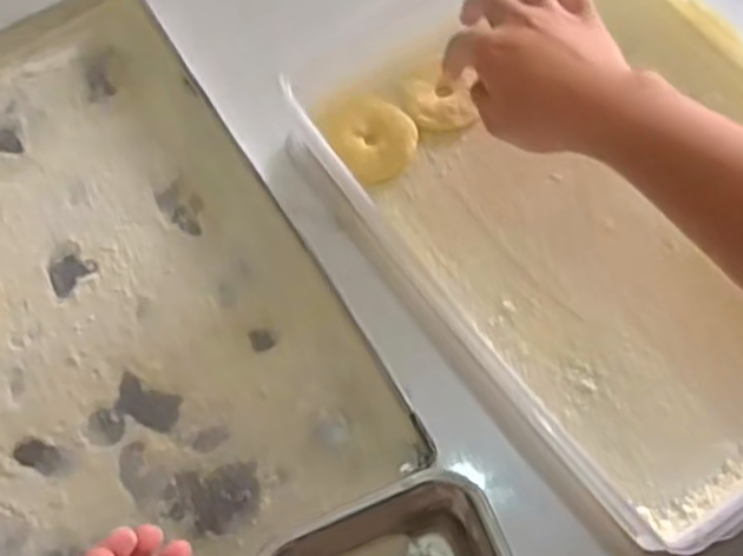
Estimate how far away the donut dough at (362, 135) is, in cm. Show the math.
Edge pixels: (343, 99), (404, 173)
Actual span ~ 6.3 cm
Apparent span = sqrt((404 - 343)**2 + (173 - 99)**2) = 96 px
Focal length ~ 850 px
Distance = focal length * actual span / apparent span = 850 * 6.3 / 96 = 55.8 cm
